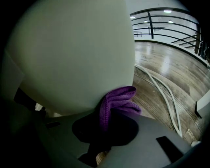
Estimate the camera's range to the point at (146, 84).
17 cm

Which of the point at (147, 76) or the point at (109, 112) is the shorter distance from the camera?
the point at (109, 112)

Who's closer to the camera, the point at (135, 80) or the point at (107, 93)?
the point at (107, 93)

what depth is the point at (141, 98) at
14 cm

